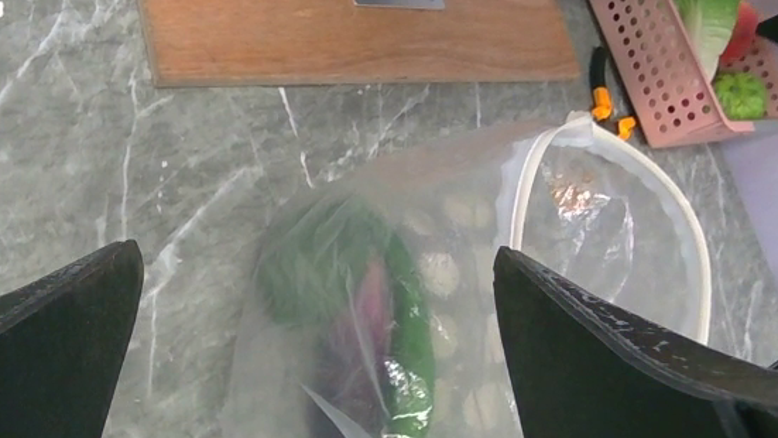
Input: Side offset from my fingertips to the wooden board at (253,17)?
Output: Just about 6.1 cm left.
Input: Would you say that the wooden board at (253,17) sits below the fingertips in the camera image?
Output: No.
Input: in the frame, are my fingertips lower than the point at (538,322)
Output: No.
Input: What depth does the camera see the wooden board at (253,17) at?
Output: Approximately 44.4 cm.
